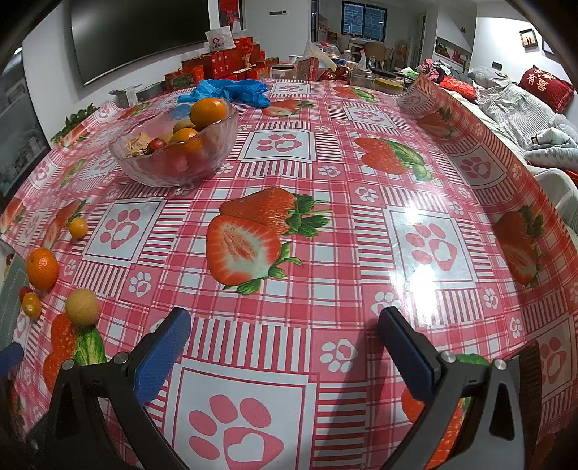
Along the camera's viewing axis, the spot at pixel column 379, row 283 is 12.5 cm out.
Comparing the spot at pixel column 356, row 204 and the spot at pixel column 229, row 286, the smaller distance from the camera belongs to the spot at pixel column 229, row 286.
The distance of the spot at pixel column 356, row 204 from the spot at pixel column 379, row 283 is about 6.8 cm.
In camera coordinates, the spot at pixel column 269, row 418 has a depth of 8.3 cm.
